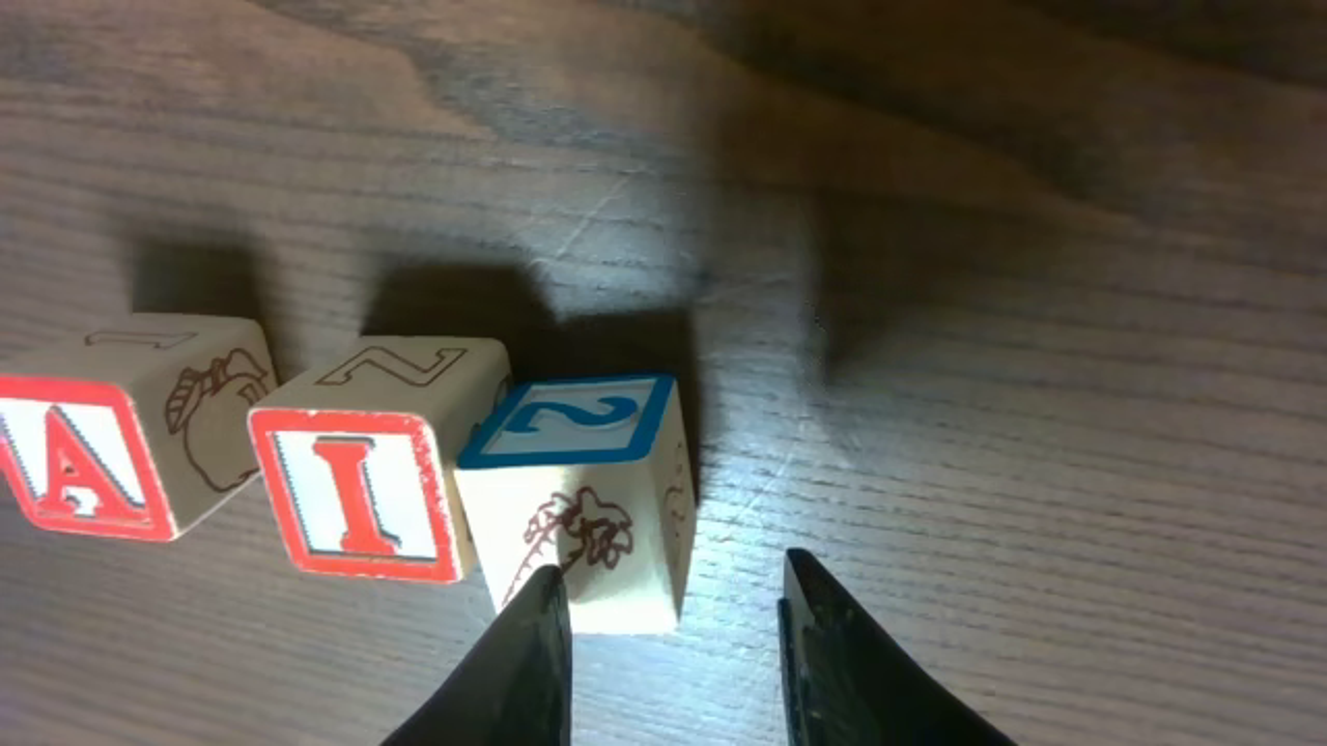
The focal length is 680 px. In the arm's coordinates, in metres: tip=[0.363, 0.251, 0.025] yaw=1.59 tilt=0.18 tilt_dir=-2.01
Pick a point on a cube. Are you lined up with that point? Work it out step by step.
Cube: at (361, 432)
Going straight down, the gripper lands at: (660, 597)
Gap right in the image ≈ -0.043 m
Gap up in the image ≈ 0.024 m
Image right, in the arm's axes = (cos(yaw), sin(yaw)) = (cos(1.59), sin(1.59)) = (-0.019, 1.000)
Image up, in the arm's axes = (-sin(yaw), cos(yaw)) = (-1.000, -0.019)
Move = gap right · image right + gap up · image up = -0.043 · (-0.019, 1.000) + 0.024 · (-1.000, -0.019) = (-0.023, -0.043) m
Target = tip + move = (0.363, 0.251) + (-0.023, -0.043) = (0.340, 0.208) m
Distance to move = √((-0.023)² + (-0.043)²) = 0.049 m
Lined up (within 0.02 m)? 0.049 ≥ 0.02, so no
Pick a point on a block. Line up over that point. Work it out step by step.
Block: at (127, 400)
Going straight down, the gripper lands at: (660, 597)
Gap right in the image ≈ -0.081 m
Gap up in the image ≈ 0.026 m
Image right, in the arm's axes = (cos(yaw), sin(yaw)) = (cos(1.59), sin(1.59)) = (-0.019, 1.000)
Image up, in the arm's axes = (-sin(yaw), cos(yaw)) = (-1.000, -0.019)
Move = gap right · image right + gap up · image up = -0.081 · (-0.019, 1.000) + 0.026 · (-1.000, -0.019) = (-0.024, -0.081) m
Target = tip + move = (0.363, 0.251) + (-0.024, -0.081) = (0.339, 0.170) m
Distance to move = √((-0.024)² + (-0.081)²) = 0.084 m
Lined up already (within 0.02 m)? 0.084 ≥ 0.02, so no
